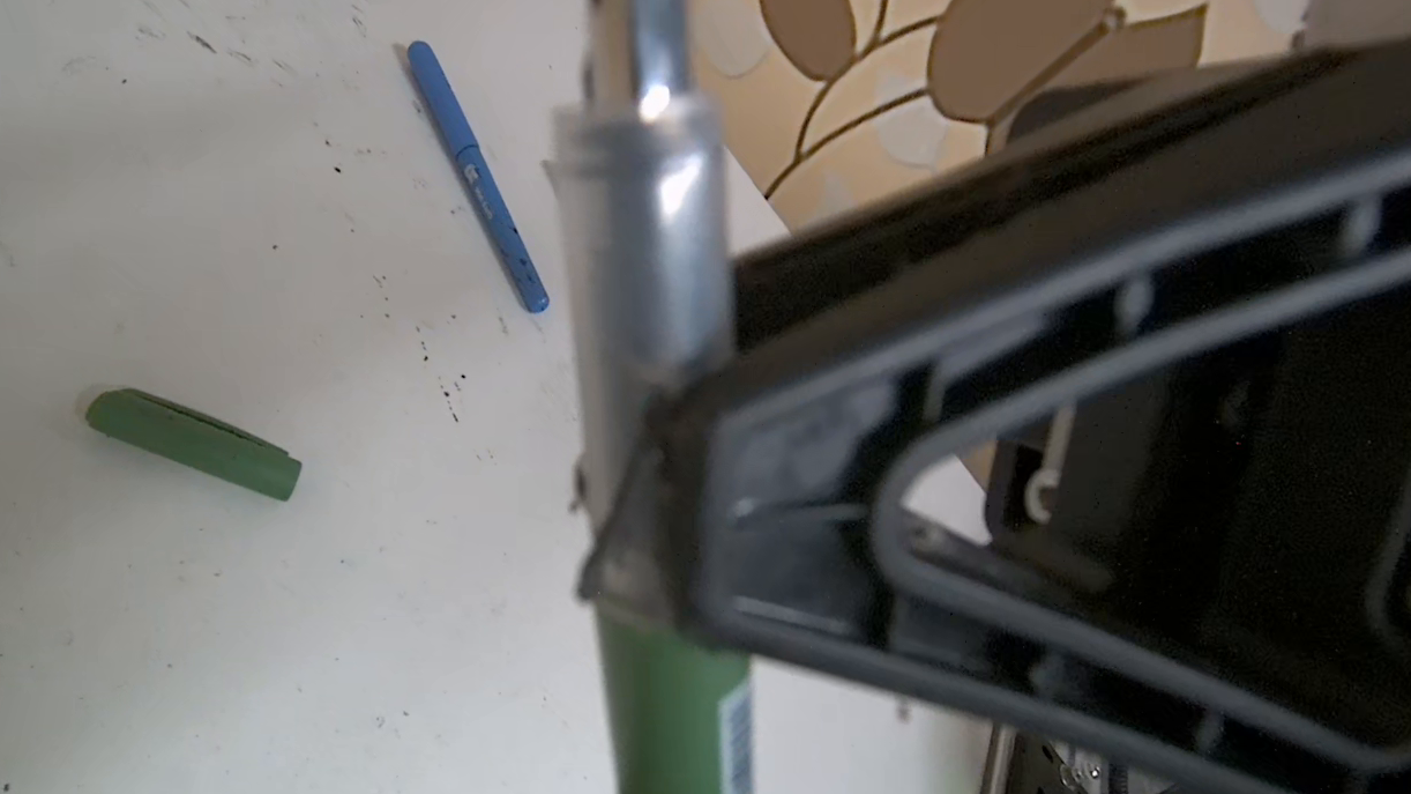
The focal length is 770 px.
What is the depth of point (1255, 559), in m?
0.07
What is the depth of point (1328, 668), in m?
0.07
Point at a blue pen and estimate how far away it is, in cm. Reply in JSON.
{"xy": [431, 80], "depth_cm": 36.9}
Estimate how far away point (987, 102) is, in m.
0.52
